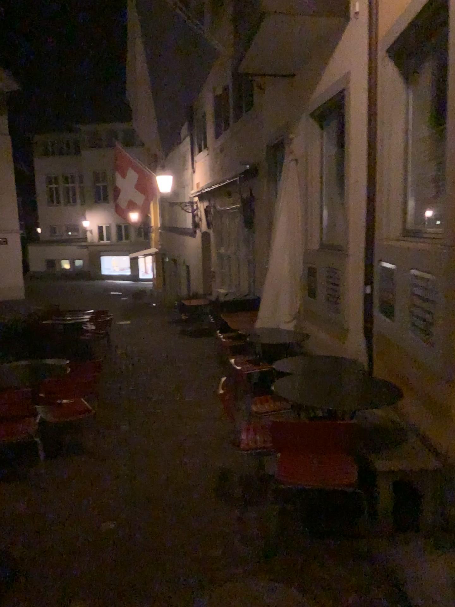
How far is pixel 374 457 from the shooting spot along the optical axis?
2.86m

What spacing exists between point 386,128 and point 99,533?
341 centimetres

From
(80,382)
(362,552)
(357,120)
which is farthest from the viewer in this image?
(357,120)

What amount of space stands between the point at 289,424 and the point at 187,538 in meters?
0.98

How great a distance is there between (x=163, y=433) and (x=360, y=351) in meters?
2.01

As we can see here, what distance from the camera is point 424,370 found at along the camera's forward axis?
3074mm

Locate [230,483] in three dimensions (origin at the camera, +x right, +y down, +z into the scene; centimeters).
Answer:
(2, 130, 353)

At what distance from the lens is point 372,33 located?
418cm

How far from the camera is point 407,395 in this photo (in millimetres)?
3445

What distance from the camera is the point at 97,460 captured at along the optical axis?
4.14 m

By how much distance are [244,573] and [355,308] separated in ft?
9.34

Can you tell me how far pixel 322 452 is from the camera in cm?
253

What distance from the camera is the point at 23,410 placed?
11.8 feet

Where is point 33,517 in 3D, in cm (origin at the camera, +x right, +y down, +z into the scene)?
(-122, 139, 320)

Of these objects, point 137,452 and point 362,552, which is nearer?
point 362,552

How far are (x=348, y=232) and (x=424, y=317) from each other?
198 centimetres

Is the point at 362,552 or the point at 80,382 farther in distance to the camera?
the point at 80,382

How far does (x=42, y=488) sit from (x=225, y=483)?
1.31 metres

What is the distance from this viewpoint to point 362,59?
442cm

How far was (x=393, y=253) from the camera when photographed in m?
3.68

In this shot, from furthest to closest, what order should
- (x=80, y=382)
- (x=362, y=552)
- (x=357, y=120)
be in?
(x=357, y=120), (x=80, y=382), (x=362, y=552)

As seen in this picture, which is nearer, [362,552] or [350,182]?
[362,552]

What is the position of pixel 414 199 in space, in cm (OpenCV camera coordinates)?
(136, -71, 366)
